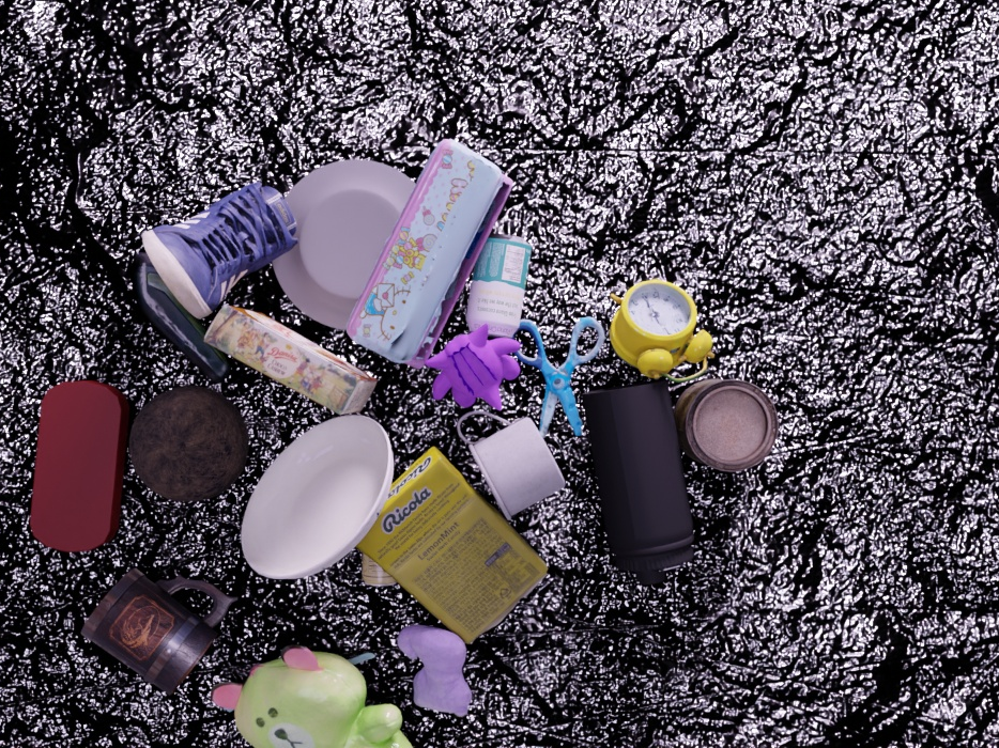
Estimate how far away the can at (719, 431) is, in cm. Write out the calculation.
Edge pixels: (675, 421), (777, 421)
True size across the view ≈ 10.2 cm
Size in pixels = 777 − 675 = 102 px
Focal length ≈ 980 px
Distance from the camera = focal length × true size ÷ size in pixels = 980 × 10.2 ÷ 102 = 98.0 cm
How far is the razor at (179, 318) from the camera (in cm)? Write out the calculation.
Edge pixels: (132, 268), (223, 379)
True size across the view ≈ 14.7 cm
Size in pixels = √((223 − 132)² + (379 − 268)²) = 144 px
Distance from the camera = focal length × true size ÷ size in pixels = 980 × 14.7 ÷ 144 = 100.0 cm
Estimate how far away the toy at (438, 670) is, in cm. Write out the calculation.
Edge pixels: (434, 627), (434, 711)
True size across the view ≈ 8.6 cm
Size in pixels = 711 − 627 = 84 px
Distance from the camera = focal length × true size ÷ size in pixels = 980 × 8.6 ÷ 84 = 100.3 cm
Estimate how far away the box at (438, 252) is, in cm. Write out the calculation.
Edge pixels: (480, 154), (381, 356)
True size across the view ≈ 22.1 cm
Size in pixels = √((480 − 381)² + (356 − 154)²) = 225 px
Distance from the camera = focal length × true size ÷ size in pixels = 980 × 22.1 ÷ 225 = 96.3 cm
